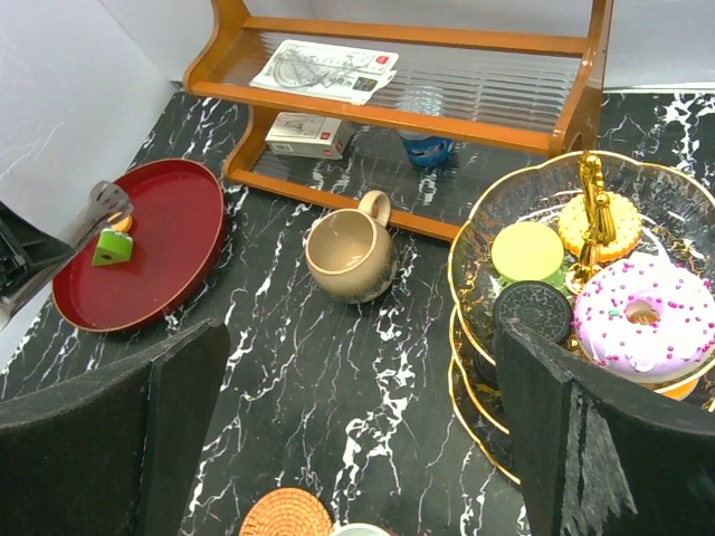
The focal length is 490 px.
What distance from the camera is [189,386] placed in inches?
4.75

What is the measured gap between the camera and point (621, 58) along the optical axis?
0.595 meters

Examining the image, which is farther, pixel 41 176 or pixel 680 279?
pixel 41 176

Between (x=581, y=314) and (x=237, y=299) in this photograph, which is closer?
(x=581, y=314)

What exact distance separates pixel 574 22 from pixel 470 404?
473 mm

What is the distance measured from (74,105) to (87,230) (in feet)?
1.320

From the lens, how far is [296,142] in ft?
2.291

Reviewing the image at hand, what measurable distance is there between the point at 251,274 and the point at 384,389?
0.257 metres

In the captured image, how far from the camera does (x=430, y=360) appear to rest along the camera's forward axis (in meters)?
0.530

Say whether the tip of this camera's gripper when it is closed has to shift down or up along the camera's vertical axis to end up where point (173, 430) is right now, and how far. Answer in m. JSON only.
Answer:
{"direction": "down", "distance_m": 0.018}

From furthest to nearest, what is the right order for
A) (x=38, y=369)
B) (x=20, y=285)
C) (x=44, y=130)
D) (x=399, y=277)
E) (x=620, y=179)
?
(x=44, y=130), (x=38, y=369), (x=399, y=277), (x=20, y=285), (x=620, y=179)

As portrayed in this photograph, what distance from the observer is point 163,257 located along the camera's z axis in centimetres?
74.2

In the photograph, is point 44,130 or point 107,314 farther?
point 44,130

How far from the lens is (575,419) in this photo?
87 mm

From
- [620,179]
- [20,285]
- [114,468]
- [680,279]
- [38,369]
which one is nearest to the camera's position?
[114,468]

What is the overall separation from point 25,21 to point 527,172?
80.7 centimetres

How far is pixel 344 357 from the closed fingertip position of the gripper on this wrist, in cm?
42.5

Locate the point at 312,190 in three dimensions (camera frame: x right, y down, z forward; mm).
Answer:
(-62, -107, 678)

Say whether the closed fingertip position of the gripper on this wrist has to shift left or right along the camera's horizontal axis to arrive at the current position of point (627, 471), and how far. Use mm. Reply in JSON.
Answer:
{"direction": "right", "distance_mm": 40}

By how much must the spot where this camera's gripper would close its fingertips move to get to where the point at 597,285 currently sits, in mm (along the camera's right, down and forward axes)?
(129, -10, 105)

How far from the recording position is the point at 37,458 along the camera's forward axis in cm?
6.8

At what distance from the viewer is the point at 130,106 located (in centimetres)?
91.7

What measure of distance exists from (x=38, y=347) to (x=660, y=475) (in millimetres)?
860

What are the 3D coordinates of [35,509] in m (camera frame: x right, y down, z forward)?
(-0.044, 0.033, 0.068)

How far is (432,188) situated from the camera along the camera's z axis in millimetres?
638

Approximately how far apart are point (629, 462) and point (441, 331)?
47.8 centimetres

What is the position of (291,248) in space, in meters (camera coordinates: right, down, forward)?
(-0.090, -0.027, 0.671)
